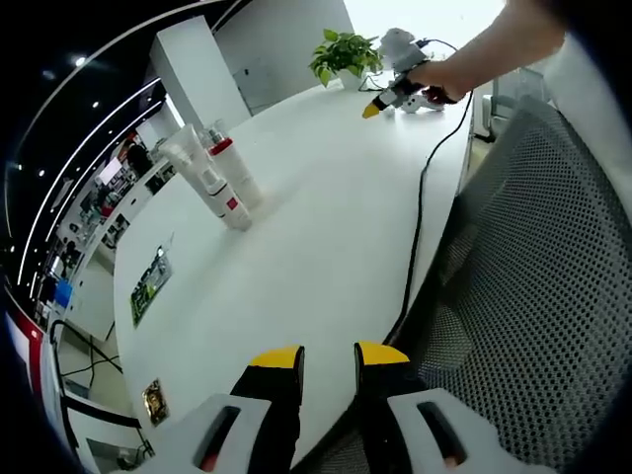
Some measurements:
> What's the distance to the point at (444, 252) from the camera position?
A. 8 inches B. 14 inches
A. 8 inches
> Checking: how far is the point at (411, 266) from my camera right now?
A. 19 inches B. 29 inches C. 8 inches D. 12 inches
C. 8 inches
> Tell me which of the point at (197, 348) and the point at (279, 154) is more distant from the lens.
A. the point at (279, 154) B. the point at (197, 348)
A. the point at (279, 154)
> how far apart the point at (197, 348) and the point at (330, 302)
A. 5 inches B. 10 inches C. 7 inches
C. 7 inches
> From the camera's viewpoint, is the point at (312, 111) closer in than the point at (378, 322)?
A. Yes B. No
B. No
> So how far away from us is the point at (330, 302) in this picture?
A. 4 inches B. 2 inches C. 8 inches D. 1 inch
C. 8 inches
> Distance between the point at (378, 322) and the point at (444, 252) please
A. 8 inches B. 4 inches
B. 4 inches
